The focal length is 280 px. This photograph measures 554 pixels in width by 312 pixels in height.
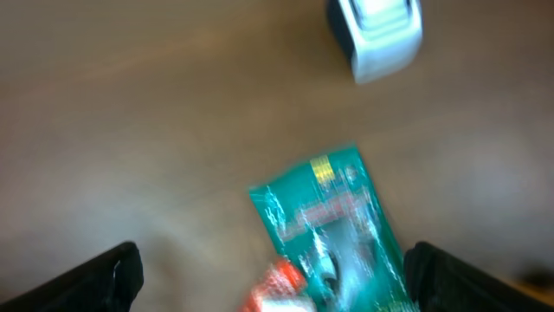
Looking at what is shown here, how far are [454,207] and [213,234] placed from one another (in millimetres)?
288

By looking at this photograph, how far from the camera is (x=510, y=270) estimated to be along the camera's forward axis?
1.031 ft

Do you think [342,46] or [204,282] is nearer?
[204,282]

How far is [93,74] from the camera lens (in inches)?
15.23

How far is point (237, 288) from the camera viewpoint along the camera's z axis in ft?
1.040

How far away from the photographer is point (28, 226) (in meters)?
0.339

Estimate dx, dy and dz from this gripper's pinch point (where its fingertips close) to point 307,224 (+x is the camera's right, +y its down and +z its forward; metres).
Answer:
(0.034, 0.041, 0.219)

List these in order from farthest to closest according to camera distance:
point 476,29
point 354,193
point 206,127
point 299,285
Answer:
point 476,29 > point 206,127 > point 354,193 > point 299,285

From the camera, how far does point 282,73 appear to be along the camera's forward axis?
1.246 ft

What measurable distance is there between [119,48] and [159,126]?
13.6 centimetres

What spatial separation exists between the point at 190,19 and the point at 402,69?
0.999 feet

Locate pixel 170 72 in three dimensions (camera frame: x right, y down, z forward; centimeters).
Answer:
(-14.7, -11.6, 38.4)

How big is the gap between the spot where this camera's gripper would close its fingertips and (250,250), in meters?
0.245

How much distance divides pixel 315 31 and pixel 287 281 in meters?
0.326

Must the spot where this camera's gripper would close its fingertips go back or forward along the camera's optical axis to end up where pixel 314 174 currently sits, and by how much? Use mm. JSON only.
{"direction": "forward", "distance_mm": 233}

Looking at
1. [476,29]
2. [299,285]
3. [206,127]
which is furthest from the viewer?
[476,29]

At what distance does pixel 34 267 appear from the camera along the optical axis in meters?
0.328

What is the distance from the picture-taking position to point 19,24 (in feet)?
1.325

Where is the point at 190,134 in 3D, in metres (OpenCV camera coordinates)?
(-0.113, -0.029, 0.362)

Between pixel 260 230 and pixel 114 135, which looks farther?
pixel 114 135

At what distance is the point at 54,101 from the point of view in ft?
1.241

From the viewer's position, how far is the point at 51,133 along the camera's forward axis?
36.8cm

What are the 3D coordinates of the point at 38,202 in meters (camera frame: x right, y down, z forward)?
(-0.299, 0.057, 0.346)

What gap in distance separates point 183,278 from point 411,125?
334 millimetres

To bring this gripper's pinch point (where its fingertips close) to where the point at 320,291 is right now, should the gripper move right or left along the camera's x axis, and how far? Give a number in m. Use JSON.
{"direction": "right", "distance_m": 0.047}

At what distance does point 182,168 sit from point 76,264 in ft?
0.539

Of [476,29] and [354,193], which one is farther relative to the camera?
[476,29]
